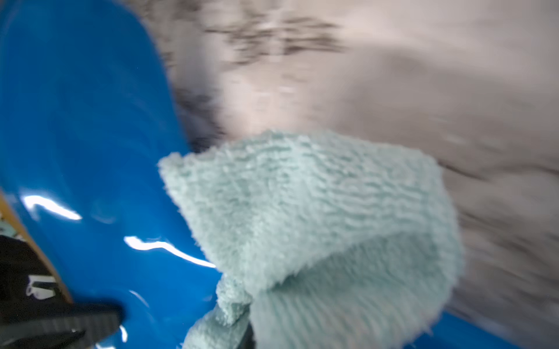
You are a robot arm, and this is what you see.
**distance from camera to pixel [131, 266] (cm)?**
10.3 cm

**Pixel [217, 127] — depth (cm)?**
12.4 cm

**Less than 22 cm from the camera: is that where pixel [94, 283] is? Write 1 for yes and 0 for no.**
1

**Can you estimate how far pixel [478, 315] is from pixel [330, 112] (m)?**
0.093 m

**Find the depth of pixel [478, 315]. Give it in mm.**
73 mm

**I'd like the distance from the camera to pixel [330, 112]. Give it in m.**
0.090 m

